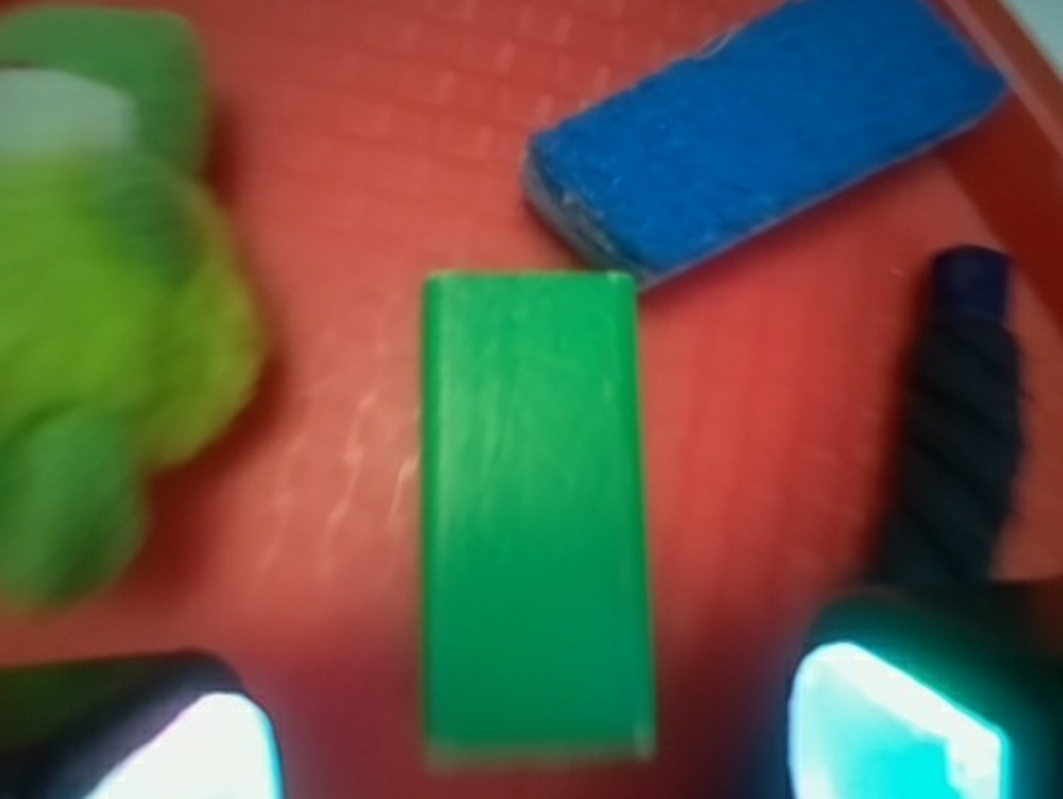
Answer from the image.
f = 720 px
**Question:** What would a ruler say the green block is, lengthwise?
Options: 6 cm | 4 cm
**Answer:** 6 cm

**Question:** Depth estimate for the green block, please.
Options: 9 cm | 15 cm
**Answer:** 9 cm

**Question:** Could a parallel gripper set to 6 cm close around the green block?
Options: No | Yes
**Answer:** Yes

